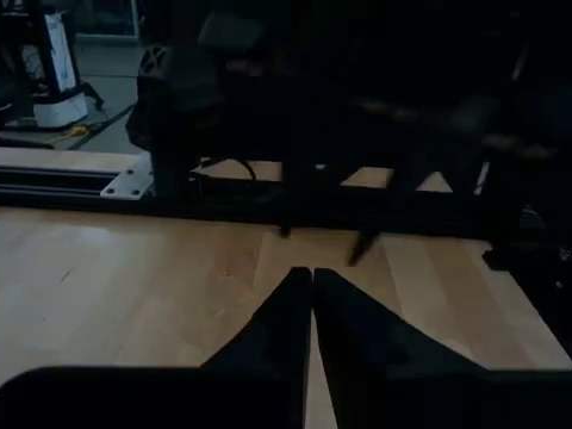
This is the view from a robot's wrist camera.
Q: Report the depth value at point (93, 275).
[A] 349 mm
[B] 162 mm
[C] 75 mm
A: [A] 349 mm
Q: Give the depth of point (201, 271) relative to the camera.
[A] 513 mm
[B] 363 mm
A: [B] 363 mm
Q: What depth would a depth sensor at the camera report for point (222, 281)?
[A] 214 mm
[B] 351 mm
A: [B] 351 mm
Q: Could you estimate how far point (37, 94) is from the camera?
[A] 1444 mm
[B] 2484 mm
A: [B] 2484 mm
Q: Which is the more distant of point (53, 217) and point (540, 350)?
[A] point (53, 217)
[B] point (540, 350)
A: [A] point (53, 217)
Q: So how far away from us is point (11, 340) in this picture?
[A] 183 mm
[B] 120 mm
[C] 281 mm
A: [C] 281 mm
Q: Measure the straight-line distance from point (11, 340) to point (201, 271).
[A] 157 mm
[B] 108 mm
A: [A] 157 mm
